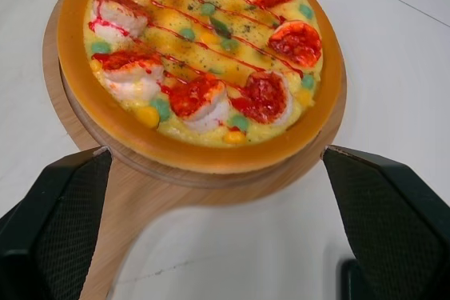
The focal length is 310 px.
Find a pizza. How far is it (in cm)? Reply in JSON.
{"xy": [204, 41], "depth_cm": 17.6}
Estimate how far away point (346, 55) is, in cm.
21.1
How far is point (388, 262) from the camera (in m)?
0.069
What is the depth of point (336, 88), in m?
0.182
